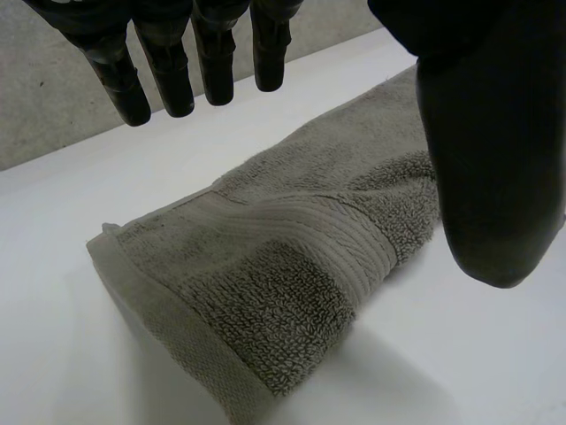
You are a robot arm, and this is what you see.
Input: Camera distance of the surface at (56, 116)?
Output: Depth: 56 cm.
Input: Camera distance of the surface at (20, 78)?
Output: Depth: 52 cm.
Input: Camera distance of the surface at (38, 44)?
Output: Depth: 52 cm.
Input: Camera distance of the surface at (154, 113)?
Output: Depth: 62 cm.
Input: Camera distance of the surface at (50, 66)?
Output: Depth: 53 cm.
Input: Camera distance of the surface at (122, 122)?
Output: Depth: 61 cm.
